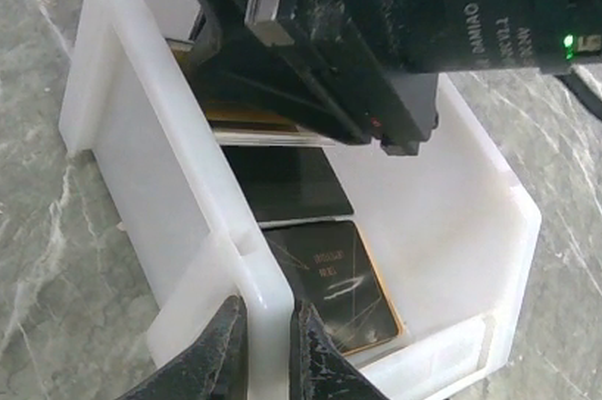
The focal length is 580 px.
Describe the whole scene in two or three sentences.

An open white bin with angled sides sits on a grey, marbled surface and holds several flat items, including dark ones with rounded corners. A black piece of robotic equipment with a small green light reaches in from the top. Dark gripper fingers show at the bottom edge, close to the bin's wall.

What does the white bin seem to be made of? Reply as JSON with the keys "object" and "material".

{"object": "white bin", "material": "plastic"}

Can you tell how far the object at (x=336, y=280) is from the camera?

about 231 millimetres

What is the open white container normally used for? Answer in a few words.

Holding or storing small items

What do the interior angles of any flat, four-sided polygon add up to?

They add up to 360 degrees.

